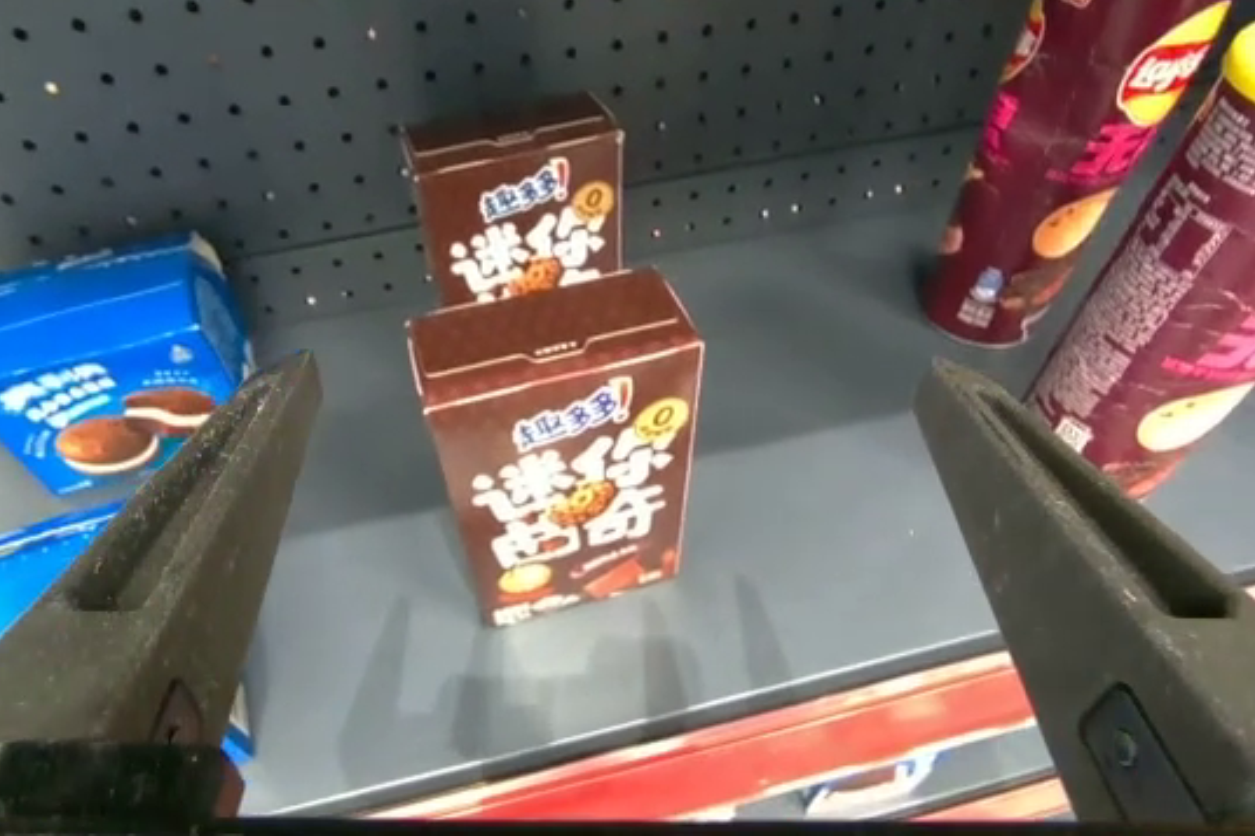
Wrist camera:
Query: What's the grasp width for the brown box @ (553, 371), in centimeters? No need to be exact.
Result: Probably around 10 cm.
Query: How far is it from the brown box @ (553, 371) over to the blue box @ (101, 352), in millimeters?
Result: ~243 mm
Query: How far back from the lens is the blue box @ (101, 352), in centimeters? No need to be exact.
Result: The blue box @ (101, 352) sits about 36 cm away.
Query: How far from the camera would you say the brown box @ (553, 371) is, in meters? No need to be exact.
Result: Close to 0.26 m.
